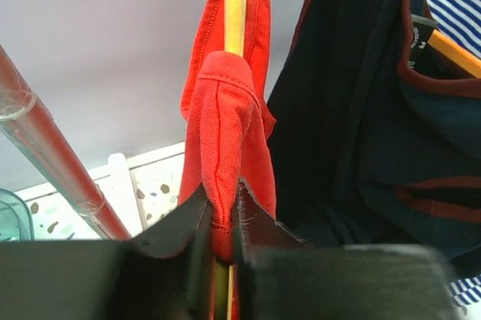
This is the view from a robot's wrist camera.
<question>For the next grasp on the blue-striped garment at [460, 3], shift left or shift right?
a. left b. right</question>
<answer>b</answer>
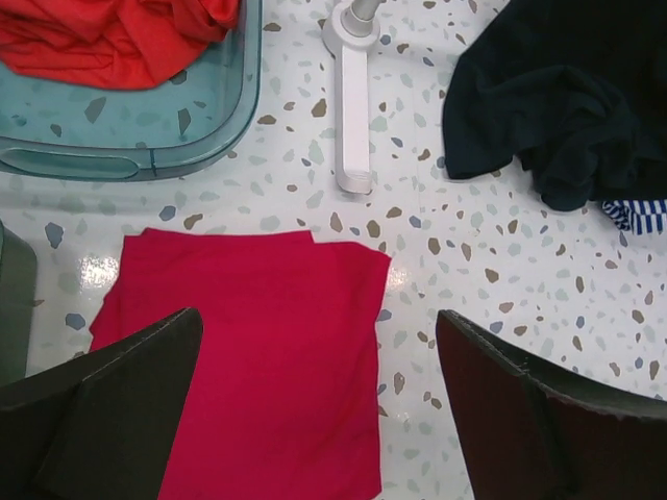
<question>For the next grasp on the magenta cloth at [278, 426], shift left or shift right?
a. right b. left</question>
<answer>b</answer>
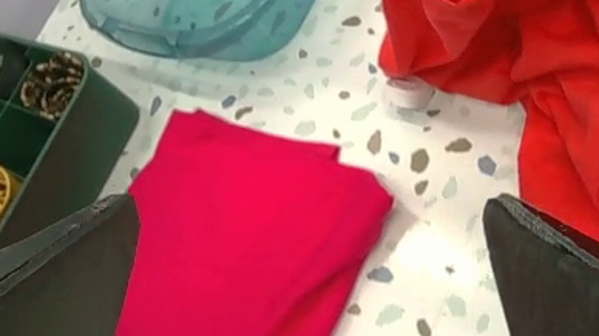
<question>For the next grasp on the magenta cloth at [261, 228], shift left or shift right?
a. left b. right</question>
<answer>a</answer>
